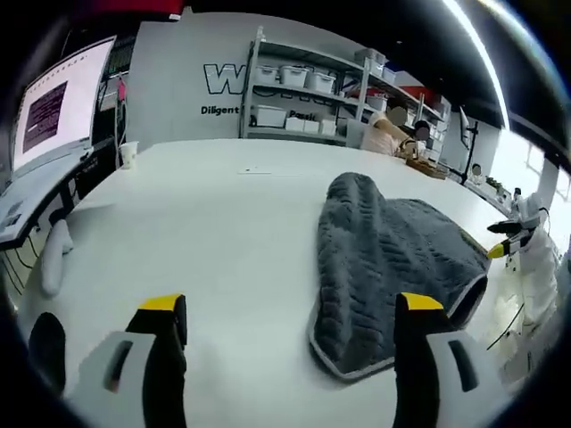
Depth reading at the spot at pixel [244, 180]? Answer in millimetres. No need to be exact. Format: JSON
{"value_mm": 402}
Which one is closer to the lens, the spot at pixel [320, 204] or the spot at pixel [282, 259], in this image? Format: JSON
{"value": "spot at pixel [282, 259]"}
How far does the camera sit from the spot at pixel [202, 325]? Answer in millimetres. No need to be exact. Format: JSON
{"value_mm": 131}
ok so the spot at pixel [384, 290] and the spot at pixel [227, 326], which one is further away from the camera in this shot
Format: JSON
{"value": "spot at pixel [384, 290]"}
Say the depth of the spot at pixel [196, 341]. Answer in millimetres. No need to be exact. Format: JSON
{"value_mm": 116}
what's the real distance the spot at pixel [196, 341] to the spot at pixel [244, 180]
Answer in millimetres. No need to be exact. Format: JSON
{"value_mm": 338}
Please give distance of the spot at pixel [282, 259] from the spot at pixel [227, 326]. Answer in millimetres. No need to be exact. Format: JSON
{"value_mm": 103}
